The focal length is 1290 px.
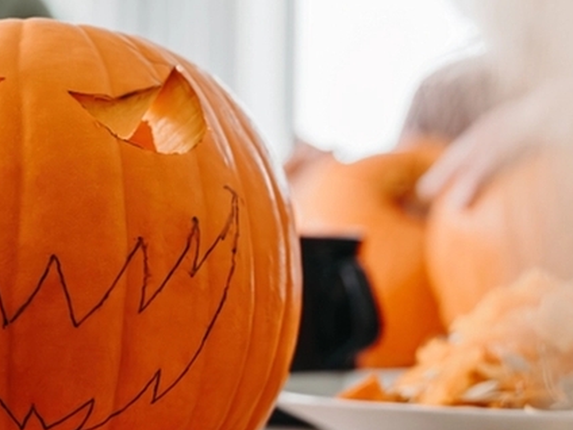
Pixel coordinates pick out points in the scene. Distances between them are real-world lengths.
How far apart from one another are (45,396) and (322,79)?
5.05m

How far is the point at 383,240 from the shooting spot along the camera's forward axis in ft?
4.32

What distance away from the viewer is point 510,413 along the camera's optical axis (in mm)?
762

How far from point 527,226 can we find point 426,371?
0.32 m

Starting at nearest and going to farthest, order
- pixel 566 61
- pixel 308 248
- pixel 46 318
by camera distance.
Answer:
pixel 566 61, pixel 46 318, pixel 308 248

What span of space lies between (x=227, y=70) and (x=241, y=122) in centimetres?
481

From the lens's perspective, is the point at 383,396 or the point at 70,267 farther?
the point at 383,396

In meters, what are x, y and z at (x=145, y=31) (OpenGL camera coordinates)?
(-0.55, 0.71, -4.98)

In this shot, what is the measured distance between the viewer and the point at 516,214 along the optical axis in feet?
3.93

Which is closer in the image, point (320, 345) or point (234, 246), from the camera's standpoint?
point (234, 246)

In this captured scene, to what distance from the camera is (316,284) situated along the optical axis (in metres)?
1.05

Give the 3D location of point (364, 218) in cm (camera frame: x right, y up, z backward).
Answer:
(8, 0, -134)

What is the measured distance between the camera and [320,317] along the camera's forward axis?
1.07m

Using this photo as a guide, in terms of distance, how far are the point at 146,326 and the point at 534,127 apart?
14.6 inches

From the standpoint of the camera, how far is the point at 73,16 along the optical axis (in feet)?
15.5

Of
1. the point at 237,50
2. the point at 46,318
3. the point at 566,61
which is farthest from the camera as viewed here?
the point at 237,50

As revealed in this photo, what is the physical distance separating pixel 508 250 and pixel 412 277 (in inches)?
5.3

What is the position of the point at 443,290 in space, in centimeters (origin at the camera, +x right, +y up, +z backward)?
(15, -7, -125)

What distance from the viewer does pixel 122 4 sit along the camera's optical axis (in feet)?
16.0

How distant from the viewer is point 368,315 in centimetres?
107

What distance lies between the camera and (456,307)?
125cm

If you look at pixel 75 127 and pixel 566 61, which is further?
pixel 75 127

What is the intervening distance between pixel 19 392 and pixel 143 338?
7cm
